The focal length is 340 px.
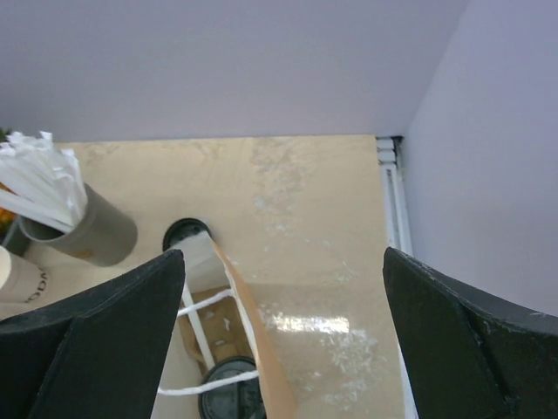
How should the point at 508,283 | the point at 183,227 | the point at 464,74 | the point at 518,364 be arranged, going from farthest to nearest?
1. the point at 183,227
2. the point at 464,74
3. the point at 508,283
4. the point at 518,364

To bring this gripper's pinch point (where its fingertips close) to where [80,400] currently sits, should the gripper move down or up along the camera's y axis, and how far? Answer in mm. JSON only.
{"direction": "down", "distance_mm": 23}

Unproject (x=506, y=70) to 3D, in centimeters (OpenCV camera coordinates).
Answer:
(23.6, -15.5, 36.3)

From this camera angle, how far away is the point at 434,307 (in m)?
0.097

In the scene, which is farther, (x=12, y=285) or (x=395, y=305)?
(x=12, y=285)

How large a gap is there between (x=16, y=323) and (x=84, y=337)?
1.3cm

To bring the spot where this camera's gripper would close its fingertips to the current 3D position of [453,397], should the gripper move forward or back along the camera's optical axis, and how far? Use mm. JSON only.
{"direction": "back", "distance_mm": 63}

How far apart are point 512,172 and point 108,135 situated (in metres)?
0.708

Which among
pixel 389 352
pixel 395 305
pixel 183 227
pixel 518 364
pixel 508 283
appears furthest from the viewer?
pixel 183 227

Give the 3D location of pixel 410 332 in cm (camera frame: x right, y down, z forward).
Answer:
(4.2, 4.0, 11.6)

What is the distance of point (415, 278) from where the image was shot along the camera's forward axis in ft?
0.366

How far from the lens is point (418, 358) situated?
4.30 inches

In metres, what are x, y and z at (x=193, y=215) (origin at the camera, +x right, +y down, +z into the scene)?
(-0.174, 0.001, 0.648)

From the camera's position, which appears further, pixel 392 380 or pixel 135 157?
pixel 135 157

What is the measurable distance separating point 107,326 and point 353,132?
66.4cm

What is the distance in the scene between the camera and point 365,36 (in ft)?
1.583

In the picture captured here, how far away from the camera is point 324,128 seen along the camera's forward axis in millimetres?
682

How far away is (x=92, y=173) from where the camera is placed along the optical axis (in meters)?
0.693

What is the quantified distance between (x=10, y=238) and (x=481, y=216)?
732 millimetres

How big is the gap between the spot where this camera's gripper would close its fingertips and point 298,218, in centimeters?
48.8

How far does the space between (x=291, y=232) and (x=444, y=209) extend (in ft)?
0.845

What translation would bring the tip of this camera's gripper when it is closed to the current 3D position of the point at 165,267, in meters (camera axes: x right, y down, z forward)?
(-0.042, 0.001, -0.025)

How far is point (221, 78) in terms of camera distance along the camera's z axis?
0.560 m

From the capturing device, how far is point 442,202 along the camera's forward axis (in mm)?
527

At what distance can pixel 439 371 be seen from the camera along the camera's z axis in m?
0.094

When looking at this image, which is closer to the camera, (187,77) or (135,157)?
(187,77)

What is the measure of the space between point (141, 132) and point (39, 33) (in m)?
0.237
